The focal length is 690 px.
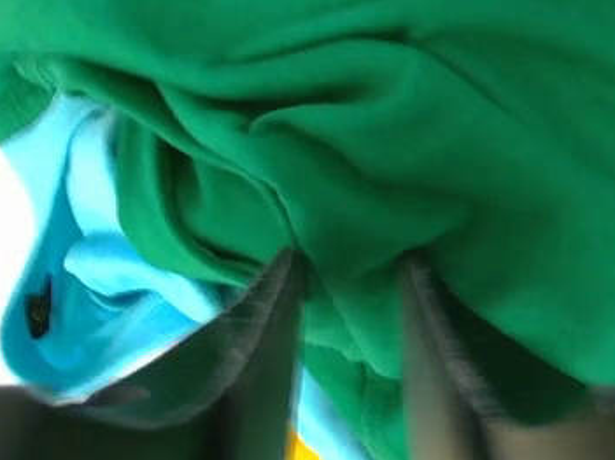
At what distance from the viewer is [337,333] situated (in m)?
0.150

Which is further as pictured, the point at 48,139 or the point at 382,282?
the point at 48,139

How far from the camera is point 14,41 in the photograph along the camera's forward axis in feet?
0.559

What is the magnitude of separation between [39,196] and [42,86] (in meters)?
0.036

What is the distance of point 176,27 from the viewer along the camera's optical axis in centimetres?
15.4

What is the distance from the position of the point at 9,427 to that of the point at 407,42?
0.388ft

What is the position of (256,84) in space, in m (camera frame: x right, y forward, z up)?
(-0.011, 0.146, 0.031)

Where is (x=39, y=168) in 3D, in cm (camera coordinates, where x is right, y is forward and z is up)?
(-8.5, 22.2, 2.0)

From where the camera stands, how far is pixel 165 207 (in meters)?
0.162

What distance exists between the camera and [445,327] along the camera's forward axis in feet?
0.318

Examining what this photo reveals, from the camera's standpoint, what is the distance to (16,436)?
1.36 inches

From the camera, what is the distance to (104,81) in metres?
0.159

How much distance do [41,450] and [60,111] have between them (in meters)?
0.185

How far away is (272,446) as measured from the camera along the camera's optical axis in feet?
0.313

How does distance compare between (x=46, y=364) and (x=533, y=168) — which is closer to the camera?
(x=533, y=168)

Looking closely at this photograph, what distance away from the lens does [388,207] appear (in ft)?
0.452

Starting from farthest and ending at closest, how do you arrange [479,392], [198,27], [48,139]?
[48,139], [198,27], [479,392]

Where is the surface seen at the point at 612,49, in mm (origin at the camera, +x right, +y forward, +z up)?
(62, 132, 37)

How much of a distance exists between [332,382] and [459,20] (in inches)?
4.79

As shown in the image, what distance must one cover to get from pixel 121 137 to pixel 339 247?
0.068 m

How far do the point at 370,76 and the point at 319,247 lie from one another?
36 millimetres

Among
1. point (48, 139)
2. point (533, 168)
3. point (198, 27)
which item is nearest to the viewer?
point (533, 168)

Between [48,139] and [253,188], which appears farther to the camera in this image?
[48,139]
